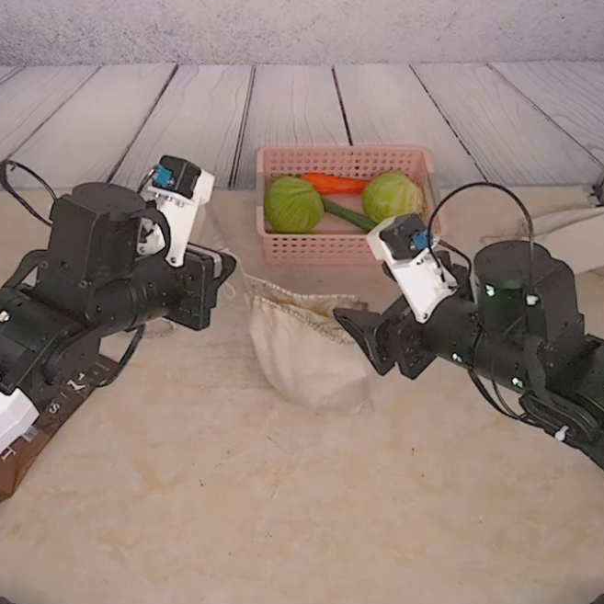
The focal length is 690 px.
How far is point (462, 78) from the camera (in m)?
1.101
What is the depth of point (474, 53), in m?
1.065
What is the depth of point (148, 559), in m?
0.839
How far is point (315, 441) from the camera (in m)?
0.933
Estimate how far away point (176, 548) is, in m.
0.848
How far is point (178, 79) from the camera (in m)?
1.103
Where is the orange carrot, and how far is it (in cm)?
(325, 183), 122.0 cm
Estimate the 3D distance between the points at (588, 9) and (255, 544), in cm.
87.6
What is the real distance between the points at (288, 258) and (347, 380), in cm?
31.7
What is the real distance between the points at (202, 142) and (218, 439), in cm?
50.3
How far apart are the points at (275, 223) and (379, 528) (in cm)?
48.6
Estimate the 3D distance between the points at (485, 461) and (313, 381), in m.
0.282
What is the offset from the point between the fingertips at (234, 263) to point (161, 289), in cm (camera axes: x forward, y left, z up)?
-10.8, 6.2, -1.9
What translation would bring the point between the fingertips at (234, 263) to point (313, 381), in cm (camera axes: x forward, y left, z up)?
12.0, -9.1, -14.3
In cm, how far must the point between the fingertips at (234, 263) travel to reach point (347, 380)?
22.6
